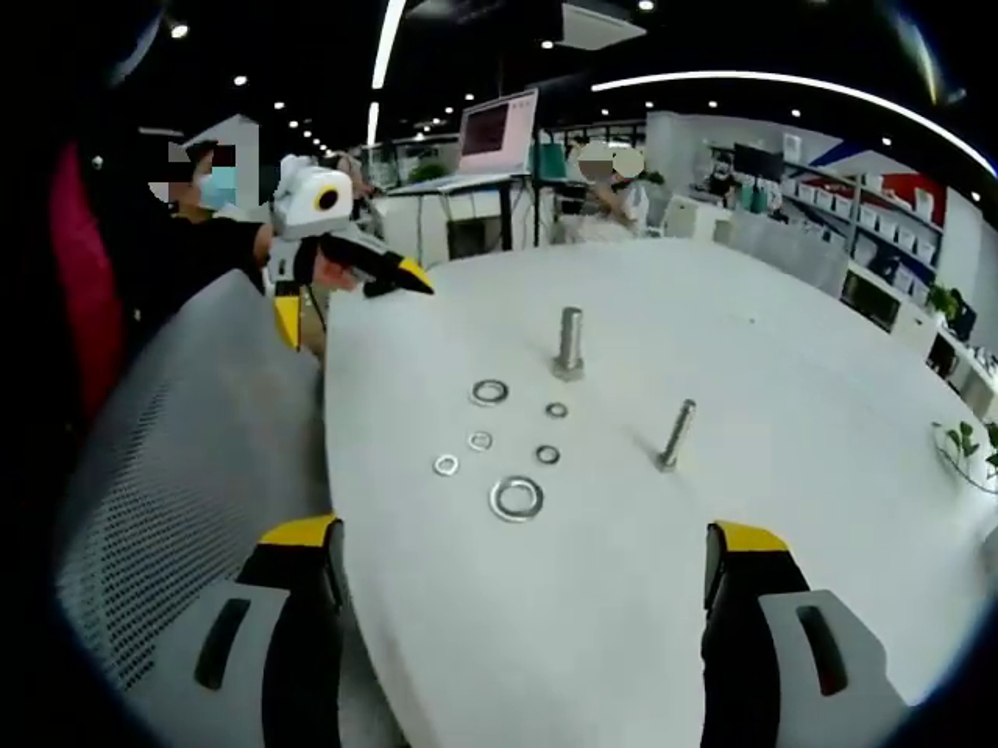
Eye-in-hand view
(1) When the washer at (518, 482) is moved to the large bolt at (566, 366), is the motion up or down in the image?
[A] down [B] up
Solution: B
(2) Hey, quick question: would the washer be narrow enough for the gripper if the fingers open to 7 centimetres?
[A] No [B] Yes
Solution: B
